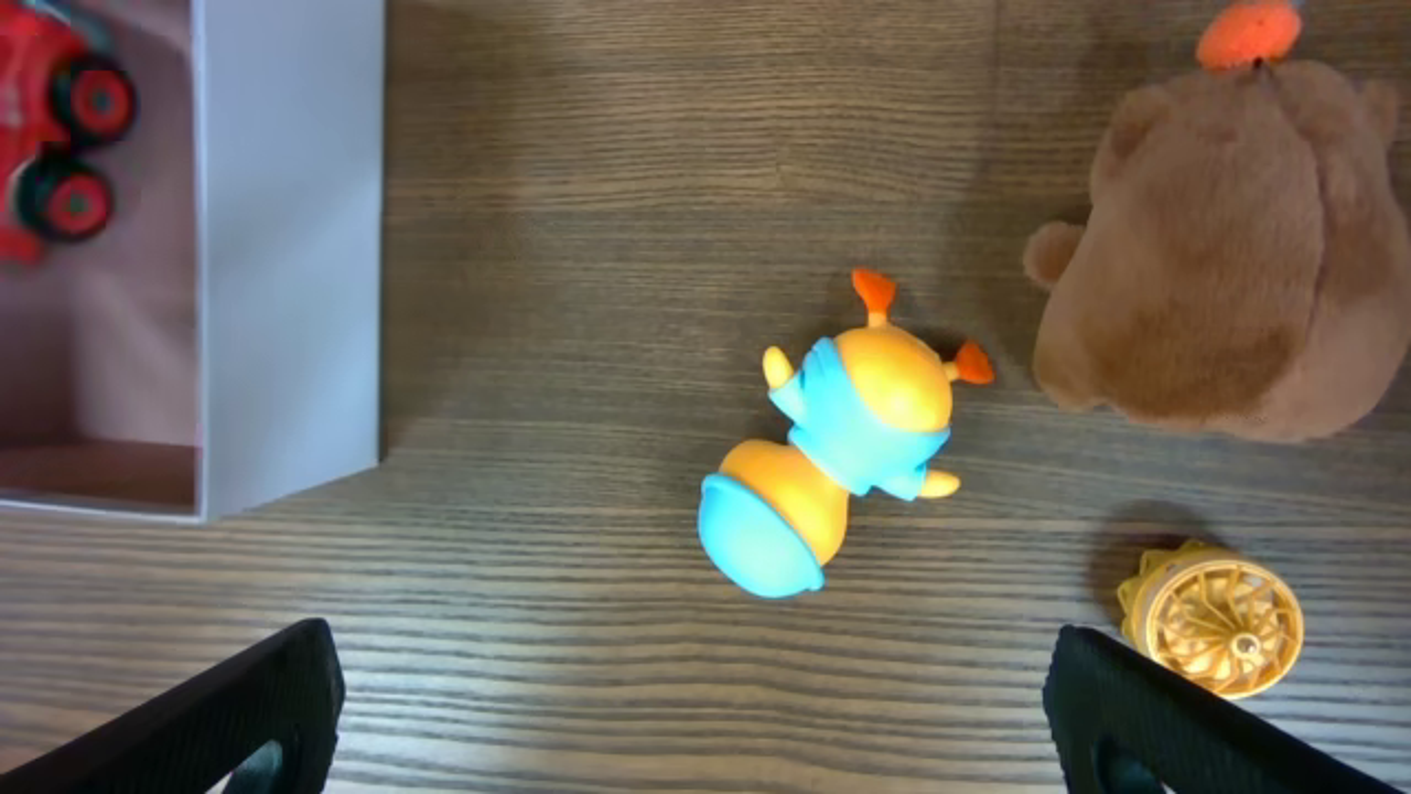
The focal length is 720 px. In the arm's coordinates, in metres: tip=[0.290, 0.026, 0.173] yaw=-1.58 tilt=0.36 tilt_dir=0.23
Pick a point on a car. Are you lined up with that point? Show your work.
Car: pixel (54, 133)
Where the gripper would land: (740, 461)
Gap right in the image ≈ -0.264 m
Gap up in the image ≈ 0.120 m
Image right, in the arm's axes = (cos(yaw), sin(yaw)) = (cos(-1.58), sin(-1.58)) = (-0.009, -1.000)
Image up, in the arm's axes = (-sin(yaw), cos(yaw)) = (1.000, -0.009)
Move = gap right × image right + gap up × image up = -0.264 × (-0.009, -1.000) + 0.120 × (1.000, -0.009) = (0.122, 0.263) m
Goal = tip + move = (0.290, 0.026) + (0.122, 0.263) = (0.412, 0.289) m
Distance to move = √(0.122² + 0.263²) = 0.290 m
Lined up (within 0.02 m)? 0.290 ≥ 0.02, so no
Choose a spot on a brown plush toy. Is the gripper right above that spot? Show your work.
Brown plush toy: pixel (1235, 243)
Where the gripper would land: (740, 461)
Gap right in the image ≈ 0.126 m
Gap up in the image ≈ 0.066 m
Image right, in the arm's axes = (cos(yaw), sin(yaw)) = (cos(-1.58), sin(-1.58)) = (-0.009, -1.000)
Image up, in the arm's axes = (-sin(yaw), cos(yaw)) = (1.000, -0.009)
Move = gap right × image right + gap up × image up = 0.126 × (-0.009, -1.000) + 0.066 × (1.000, -0.009) = (0.065, -0.127) m
Goal = tip + move = (0.290, 0.026) + (0.065, -0.127) = (0.355, -0.101) m
Distance to move = √(0.065² + (-0.127)²) = 0.143 m
Lined up (within 0.02 m)? 0.143 ≥ 0.02, so no
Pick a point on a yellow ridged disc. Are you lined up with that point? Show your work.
Yellow ridged disc: pixel (1211, 623)
Where the gripper would land: (740, 461)
Gap right in the image ≈ 0.161 m
Gap up in the image ≈ -0.055 m
Image right, in the arm's axes = (cos(yaw), sin(yaw)) = (cos(-1.58), sin(-1.58)) = (-0.009, -1.000)
Image up, in the arm's axes = (-sin(yaw), cos(yaw)) = (1.000, -0.009)
Move = gap right × image right + gap up × image up = 0.161 × (-0.009, -1.000) + (-0.055) × (1.000, -0.009) = (-0.056, -0.161) m
Goal = tip + move = (0.290, 0.026) + (-0.056, -0.161) = (0.234, -0.135) m
Distance to move = √((-0.056)² + (-0.161)²) = 0.170 m
Lined up (within 0.02 m)? 0.170 ≥ 0.02, so no
